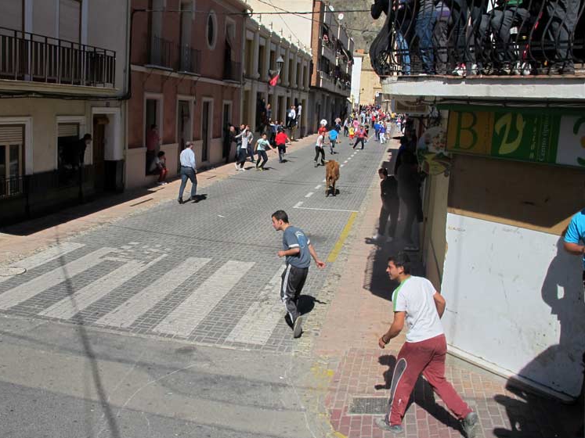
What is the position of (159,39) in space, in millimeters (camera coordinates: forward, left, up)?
(20613, 4473, 6034)

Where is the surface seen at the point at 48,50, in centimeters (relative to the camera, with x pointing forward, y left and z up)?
(1362, 546, 378)

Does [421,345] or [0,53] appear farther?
[0,53]

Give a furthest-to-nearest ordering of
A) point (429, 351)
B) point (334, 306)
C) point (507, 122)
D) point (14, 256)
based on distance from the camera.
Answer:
point (14, 256) > point (334, 306) > point (507, 122) > point (429, 351)

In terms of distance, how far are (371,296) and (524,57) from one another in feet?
16.2

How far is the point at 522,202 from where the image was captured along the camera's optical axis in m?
6.48

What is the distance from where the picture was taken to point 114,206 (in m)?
17.0

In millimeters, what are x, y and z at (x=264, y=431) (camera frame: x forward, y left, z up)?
(5704, 262, -1956)

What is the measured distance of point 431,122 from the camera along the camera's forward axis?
10.7 metres

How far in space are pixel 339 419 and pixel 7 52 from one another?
10.3 metres

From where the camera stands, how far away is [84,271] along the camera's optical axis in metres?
10.5

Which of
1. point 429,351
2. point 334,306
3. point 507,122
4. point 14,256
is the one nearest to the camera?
point 429,351

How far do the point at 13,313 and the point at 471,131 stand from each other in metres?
6.38

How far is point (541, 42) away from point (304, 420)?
13.3ft

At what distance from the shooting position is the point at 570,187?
608 cm

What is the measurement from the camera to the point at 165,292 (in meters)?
9.64

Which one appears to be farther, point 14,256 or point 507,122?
point 14,256

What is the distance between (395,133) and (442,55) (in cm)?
4363

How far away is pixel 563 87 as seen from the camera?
543cm

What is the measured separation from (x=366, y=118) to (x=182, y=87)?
137 ft

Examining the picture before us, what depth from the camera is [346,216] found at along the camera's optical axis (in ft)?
55.0

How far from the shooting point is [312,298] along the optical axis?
982 cm

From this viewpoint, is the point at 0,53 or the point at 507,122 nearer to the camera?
the point at 507,122
